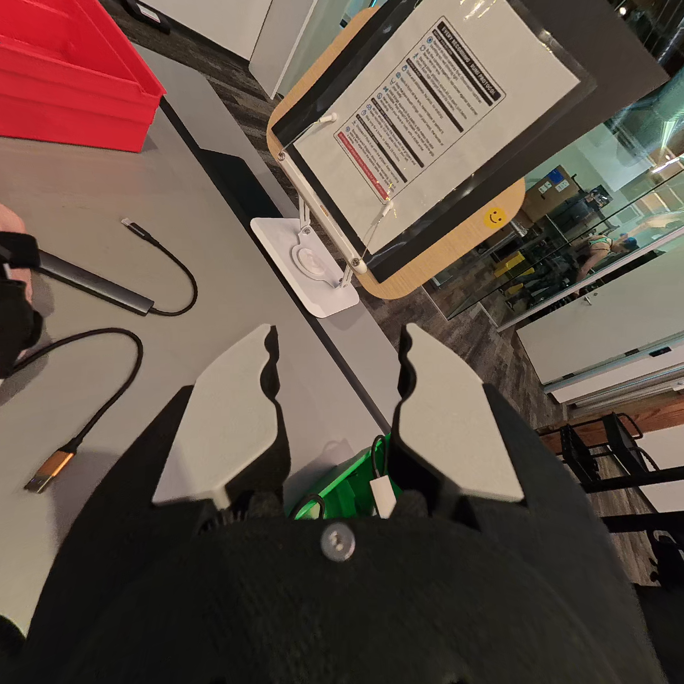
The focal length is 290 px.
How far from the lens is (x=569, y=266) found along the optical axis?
4.012m

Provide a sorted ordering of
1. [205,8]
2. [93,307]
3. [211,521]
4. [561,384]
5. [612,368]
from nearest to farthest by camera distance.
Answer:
[211,521]
[93,307]
[205,8]
[612,368]
[561,384]

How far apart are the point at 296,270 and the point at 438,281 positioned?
2.853m

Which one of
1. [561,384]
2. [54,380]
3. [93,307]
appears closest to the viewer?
[54,380]

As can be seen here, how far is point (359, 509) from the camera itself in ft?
1.187

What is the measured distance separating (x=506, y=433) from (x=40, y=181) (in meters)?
0.505

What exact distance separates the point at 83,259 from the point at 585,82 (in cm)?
57.1

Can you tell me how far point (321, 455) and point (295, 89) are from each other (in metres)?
0.521

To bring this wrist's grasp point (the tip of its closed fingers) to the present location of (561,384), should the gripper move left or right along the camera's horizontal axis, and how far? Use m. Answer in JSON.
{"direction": "right", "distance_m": 2.664}

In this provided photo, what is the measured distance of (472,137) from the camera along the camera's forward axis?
352 mm

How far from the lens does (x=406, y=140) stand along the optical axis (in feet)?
1.239

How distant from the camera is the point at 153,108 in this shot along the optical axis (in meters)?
0.387

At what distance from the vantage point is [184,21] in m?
2.282

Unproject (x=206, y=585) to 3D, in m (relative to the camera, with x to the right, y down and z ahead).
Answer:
(-0.021, 0.038, 0.045)

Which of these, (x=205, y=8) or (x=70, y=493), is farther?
(x=205, y=8)

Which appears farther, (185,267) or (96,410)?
(185,267)

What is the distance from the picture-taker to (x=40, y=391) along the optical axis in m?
0.243

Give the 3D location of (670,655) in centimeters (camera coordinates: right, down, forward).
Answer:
(83.9, 80.1, 73.3)

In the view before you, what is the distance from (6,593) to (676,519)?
263.8 cm

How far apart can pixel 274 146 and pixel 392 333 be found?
1.693m

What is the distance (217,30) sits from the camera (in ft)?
8.080

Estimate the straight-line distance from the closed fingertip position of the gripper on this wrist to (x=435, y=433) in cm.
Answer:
8.1

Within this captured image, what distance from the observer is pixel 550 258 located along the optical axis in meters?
4.369

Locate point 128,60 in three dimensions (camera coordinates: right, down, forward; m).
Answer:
(-0.289, -0.381, 0.389)

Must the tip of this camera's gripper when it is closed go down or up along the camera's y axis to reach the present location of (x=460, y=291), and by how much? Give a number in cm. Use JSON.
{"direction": "up", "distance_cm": 61.8}

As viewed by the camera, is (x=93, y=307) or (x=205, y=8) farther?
(x=205, y=8)

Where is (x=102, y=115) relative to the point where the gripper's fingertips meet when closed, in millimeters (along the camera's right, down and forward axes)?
(-298, -277, 214)
